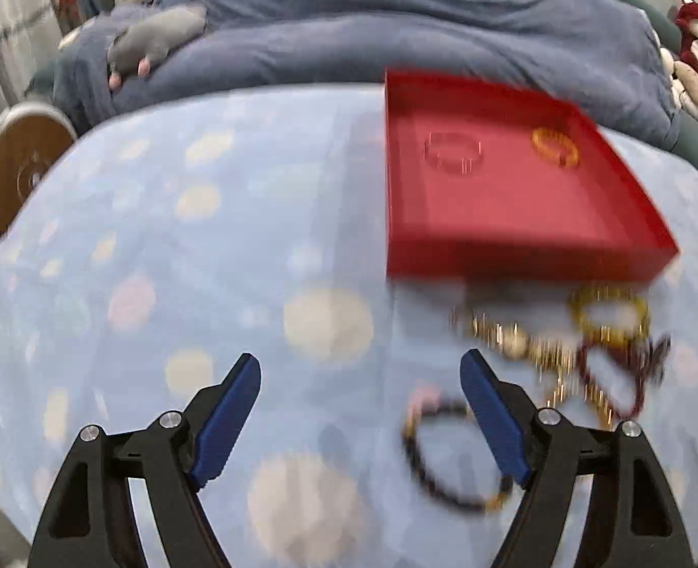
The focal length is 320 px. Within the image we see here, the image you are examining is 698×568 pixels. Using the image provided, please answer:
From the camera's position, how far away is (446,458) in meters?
0.140

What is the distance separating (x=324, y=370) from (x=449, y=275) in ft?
0.307

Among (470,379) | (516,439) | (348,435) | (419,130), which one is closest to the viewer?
(516,439)

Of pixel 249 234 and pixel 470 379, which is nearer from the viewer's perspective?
pixel 470 379

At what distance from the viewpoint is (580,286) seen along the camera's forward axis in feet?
0.613

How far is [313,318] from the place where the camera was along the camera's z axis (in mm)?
187

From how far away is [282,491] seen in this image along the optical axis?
0.134 meters

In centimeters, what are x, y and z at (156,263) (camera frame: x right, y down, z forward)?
(-15.1, -1.4, 21.3)

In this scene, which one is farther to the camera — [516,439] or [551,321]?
[551,321]

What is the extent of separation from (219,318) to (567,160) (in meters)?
0.367

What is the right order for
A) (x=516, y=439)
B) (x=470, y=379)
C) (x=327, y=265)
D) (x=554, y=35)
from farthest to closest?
(x=554, y=35)
(x=327, y=265)
(x=470, y=379)
(x=516, y=439)

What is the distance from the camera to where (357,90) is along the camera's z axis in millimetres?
355

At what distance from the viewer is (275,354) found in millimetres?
175

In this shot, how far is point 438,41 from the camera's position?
62.9 centimetres

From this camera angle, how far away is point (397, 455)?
0.143 m

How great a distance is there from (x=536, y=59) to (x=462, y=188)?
2.673ft

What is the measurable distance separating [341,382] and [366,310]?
0.047 metres

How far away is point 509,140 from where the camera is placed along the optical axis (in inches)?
11.36

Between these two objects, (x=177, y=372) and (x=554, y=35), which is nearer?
(x=177, y=372)

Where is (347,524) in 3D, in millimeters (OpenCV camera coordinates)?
(-2, 121, 124)

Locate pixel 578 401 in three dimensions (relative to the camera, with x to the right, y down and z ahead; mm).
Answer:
(140, 75, 146)

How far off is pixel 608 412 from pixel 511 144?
27.6cm
